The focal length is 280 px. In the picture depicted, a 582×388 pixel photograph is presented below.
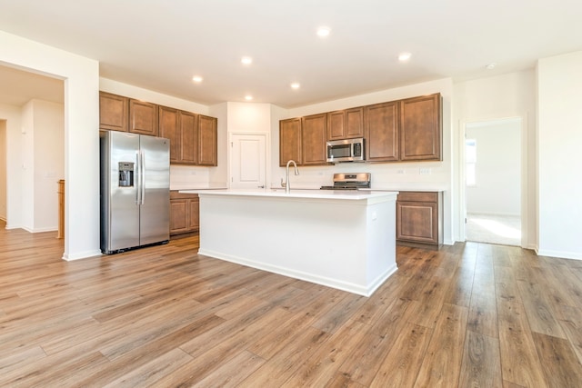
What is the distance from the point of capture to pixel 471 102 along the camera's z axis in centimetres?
470

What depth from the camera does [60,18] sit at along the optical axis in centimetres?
288

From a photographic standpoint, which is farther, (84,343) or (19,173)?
(19,173)

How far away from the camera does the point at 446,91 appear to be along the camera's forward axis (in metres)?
4.57

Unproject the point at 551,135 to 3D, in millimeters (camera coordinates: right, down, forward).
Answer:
(3563, -796, 3820)

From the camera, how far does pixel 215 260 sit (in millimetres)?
3693

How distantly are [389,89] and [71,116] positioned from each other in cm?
498

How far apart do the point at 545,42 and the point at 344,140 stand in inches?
115

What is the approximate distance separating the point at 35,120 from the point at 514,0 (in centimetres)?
800

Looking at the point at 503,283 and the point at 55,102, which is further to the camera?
the point at 55,102

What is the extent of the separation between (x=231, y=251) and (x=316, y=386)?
2.42 meters

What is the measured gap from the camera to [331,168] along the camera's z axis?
19.3ft

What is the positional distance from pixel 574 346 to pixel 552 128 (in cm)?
330

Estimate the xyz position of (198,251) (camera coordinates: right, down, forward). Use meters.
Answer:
(-1.36, 0.84, 4.11)

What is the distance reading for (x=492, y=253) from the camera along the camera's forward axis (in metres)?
4.03

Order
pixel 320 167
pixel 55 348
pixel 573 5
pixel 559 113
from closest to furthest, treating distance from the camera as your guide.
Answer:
1. pixel 55 348
2. pixel 573 5
3. pixel 559 113
4. pixel 320 167

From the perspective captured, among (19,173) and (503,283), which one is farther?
(19,173)

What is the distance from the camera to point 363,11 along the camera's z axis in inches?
108

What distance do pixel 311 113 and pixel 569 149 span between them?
427 centimetres

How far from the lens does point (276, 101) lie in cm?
585

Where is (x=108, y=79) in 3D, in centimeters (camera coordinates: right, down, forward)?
(-303, -191, 464)

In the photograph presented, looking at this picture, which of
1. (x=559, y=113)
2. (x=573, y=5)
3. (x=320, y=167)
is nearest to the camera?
(x=573, y=5)

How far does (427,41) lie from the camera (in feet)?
11.0
